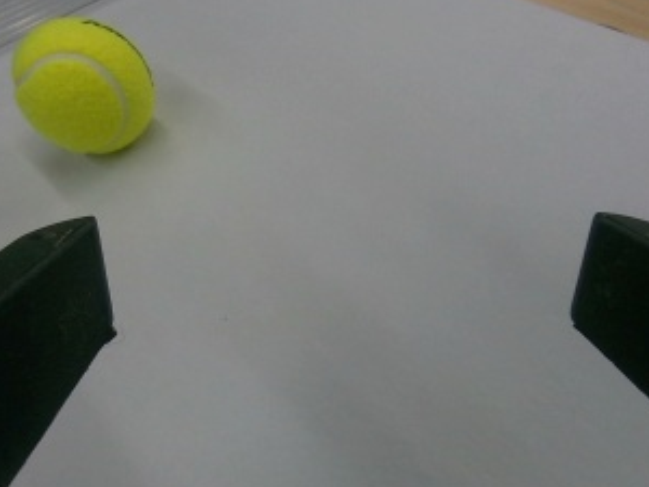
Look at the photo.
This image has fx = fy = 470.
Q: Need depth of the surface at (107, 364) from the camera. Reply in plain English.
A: As far as I can tell, the surface at (107, 364) is 185 millimeters from the camera.
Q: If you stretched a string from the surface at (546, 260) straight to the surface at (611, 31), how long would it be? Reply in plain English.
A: The Euclidean distance from the surface at (546, 260) to the surface at (611, 31) measures 186 millimeters.
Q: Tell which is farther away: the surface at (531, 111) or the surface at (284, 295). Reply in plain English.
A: Between the surface at (531, 111) and the surface at (284, 295), the greater distance from the camera belongs to the surface at (531, 111).
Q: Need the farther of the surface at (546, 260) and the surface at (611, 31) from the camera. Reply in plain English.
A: In this photo, of the surface at (546, 260) and the surface at (611, 31), the more distant one is the surface at (611, 31).
